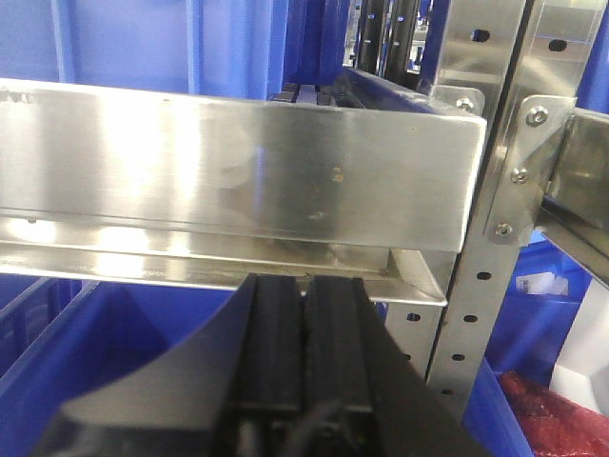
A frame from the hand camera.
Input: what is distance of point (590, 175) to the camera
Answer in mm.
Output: approx. 328 mm
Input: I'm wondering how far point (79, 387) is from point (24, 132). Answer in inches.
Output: approx. 25 in
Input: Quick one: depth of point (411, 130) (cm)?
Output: approx. 22 cm
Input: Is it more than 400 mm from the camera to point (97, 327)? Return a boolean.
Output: true
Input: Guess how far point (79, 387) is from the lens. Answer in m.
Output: approx. 0.73 m
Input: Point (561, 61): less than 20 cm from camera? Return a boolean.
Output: false
